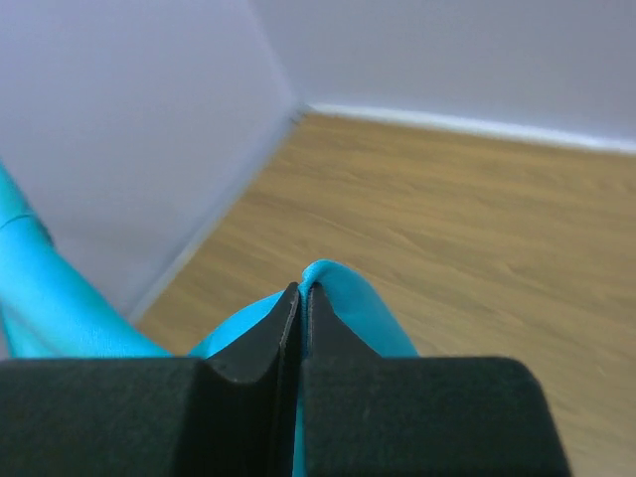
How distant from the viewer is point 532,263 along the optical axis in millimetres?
514

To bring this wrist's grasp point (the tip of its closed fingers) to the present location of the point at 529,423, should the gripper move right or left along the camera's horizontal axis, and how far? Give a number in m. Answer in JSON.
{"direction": "right", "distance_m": 0.023}

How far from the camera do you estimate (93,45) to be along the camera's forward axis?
23.79 inches

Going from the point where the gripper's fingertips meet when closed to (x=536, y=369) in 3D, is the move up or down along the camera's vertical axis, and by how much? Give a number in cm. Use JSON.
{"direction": "down", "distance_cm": 12.8}

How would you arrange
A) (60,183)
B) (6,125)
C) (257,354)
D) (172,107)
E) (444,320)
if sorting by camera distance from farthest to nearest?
1. (172,107)
2. (60,183)
3. (6,125)
4. (444,320)
5. (257,354)

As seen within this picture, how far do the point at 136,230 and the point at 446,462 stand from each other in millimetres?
809

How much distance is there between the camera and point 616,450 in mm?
379

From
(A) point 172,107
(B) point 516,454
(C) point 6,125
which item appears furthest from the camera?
(A) point 172,107

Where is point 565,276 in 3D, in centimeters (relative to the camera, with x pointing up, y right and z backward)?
(-4.6, 31.0, -48.9)

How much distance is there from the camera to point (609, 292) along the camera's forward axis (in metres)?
0.460

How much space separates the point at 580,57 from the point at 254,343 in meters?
0.618

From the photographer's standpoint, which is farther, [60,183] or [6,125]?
[60,183]

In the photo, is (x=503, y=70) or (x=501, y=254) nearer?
(x=501, y=254)

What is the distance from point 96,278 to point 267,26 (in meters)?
0.610

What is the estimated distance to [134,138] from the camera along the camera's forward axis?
695 millimetres

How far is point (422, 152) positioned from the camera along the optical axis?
703 mm

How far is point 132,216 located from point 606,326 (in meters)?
0.758

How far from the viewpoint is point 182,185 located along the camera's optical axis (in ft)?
2.612

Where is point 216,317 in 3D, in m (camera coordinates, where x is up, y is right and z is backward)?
(-0.130, -0.177, -0.660)

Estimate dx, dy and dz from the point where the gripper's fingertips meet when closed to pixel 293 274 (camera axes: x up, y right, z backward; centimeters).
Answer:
(-3.7, -3.9, -50.3)

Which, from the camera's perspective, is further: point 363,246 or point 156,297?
point 156,297

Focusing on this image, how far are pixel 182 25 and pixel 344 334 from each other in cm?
77.4

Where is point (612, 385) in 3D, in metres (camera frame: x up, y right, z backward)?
(-0.153, 0.309, -0.408)

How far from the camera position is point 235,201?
0.821 m

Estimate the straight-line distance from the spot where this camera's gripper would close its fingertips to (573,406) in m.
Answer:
0.411

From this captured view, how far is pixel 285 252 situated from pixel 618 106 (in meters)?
0.541

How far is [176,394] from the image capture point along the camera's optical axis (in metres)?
0.033
